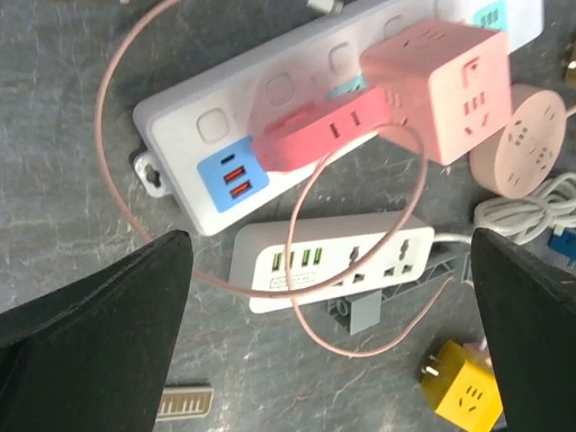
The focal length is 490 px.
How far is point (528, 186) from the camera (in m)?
0.447
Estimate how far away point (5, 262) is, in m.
0.241
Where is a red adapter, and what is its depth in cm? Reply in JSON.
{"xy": [325, 124], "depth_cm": 22.1}
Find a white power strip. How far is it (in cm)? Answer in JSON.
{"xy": [332, 239], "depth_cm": 32.4}
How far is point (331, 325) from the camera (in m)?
0.401
